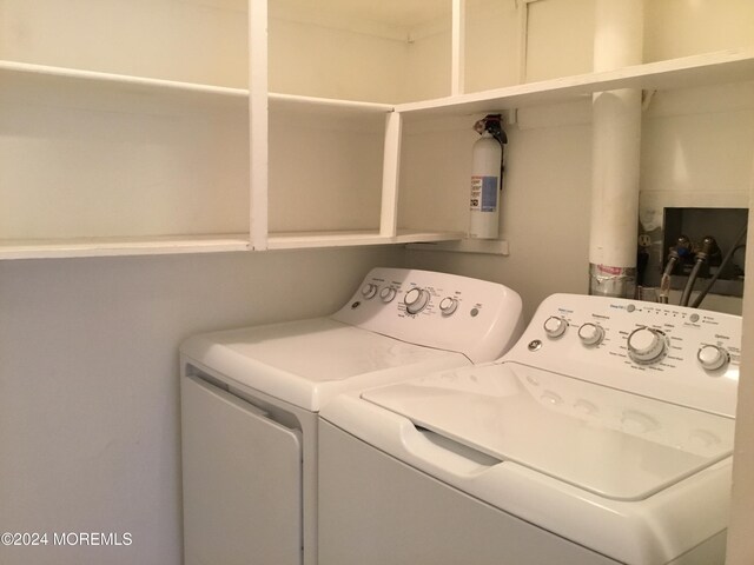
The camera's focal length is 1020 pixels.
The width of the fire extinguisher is 0.09 meters.
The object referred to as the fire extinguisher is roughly 0.36 meters long.
